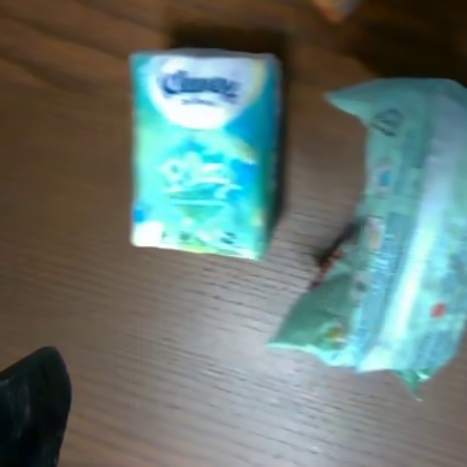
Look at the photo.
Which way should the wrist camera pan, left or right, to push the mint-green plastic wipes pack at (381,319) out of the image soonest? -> left
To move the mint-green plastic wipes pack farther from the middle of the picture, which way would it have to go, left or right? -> right
